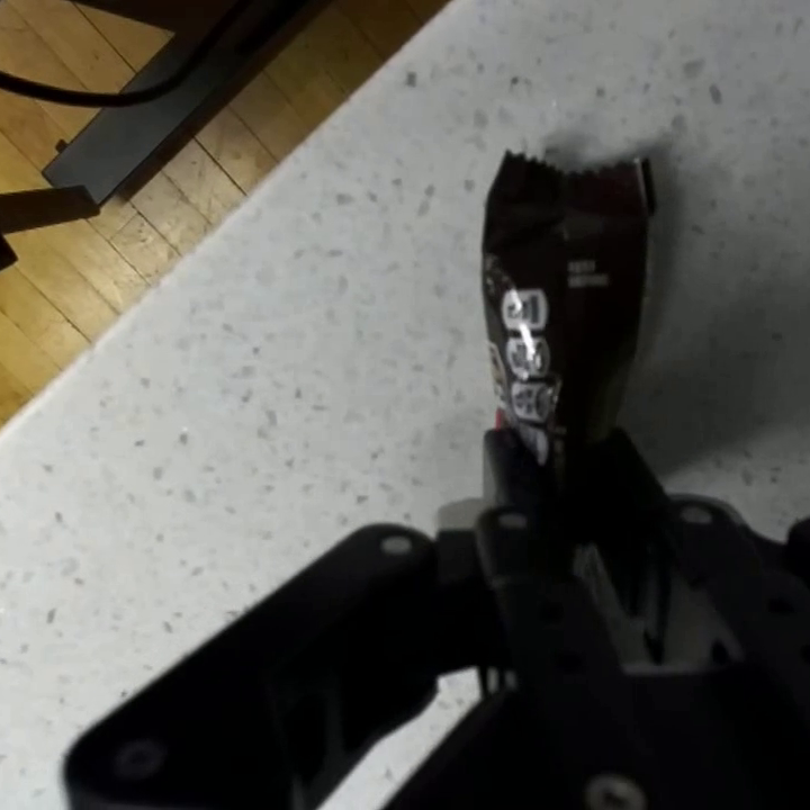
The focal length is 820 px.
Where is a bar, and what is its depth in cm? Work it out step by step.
Position in the image: (569, 299)
Endpoints: (540, 464), (574, 173)
Apparent span = √((574 − 540)² + (464 − 173)²) = 293 px
Real span ≈ 5.2 cm
Distance = focal length × real span / apparent span = 820 × 5.2 / 293 = 14.6 cm
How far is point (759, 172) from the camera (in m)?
0.163
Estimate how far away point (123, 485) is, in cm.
19.1
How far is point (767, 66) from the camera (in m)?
0.157
